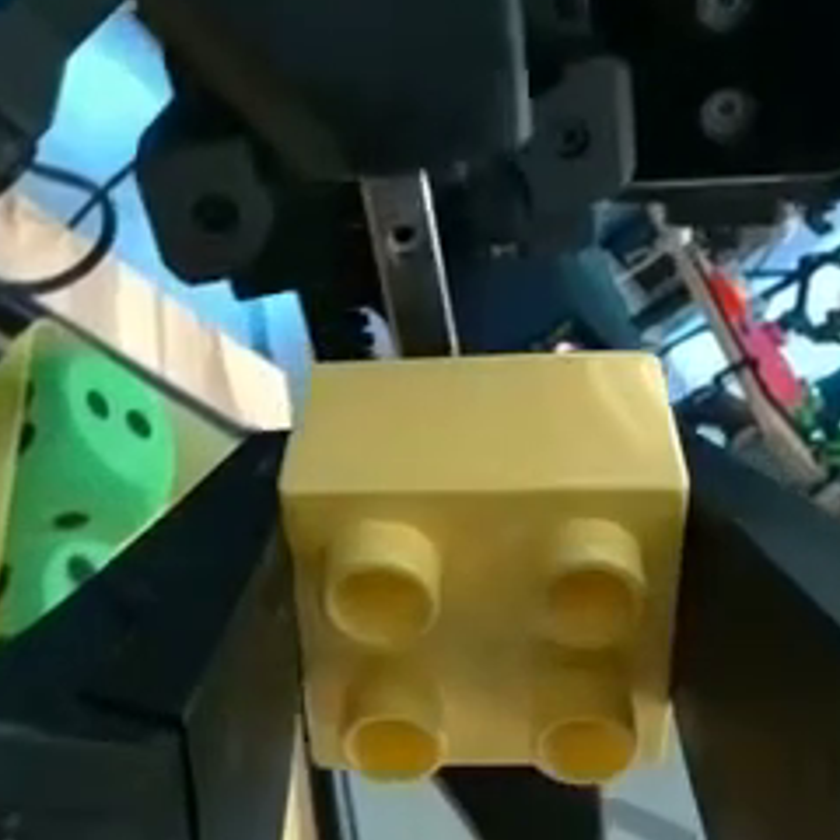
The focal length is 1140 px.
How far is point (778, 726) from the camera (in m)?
0.074
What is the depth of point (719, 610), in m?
0.083
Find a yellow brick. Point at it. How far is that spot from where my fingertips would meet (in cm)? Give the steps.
Where the fingertips would meet: at (494, 496), depth ≈ 10.9 cm
Yellow brick: at (484, 467), depth ≈ 8.7 cm
Ahead = object depth - fingertip depth = 8.7 - 10.9 = -2.2 cm
Right of the fingertips ≈ -0.3 cm
Down from the fingertips ≈ -0.6 cm
Distance = √(ahead² + right² + down²) = √((-2.2)² + (-0.3)² + (-0.6)²) = 2.3 cm
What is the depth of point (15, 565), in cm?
48.0
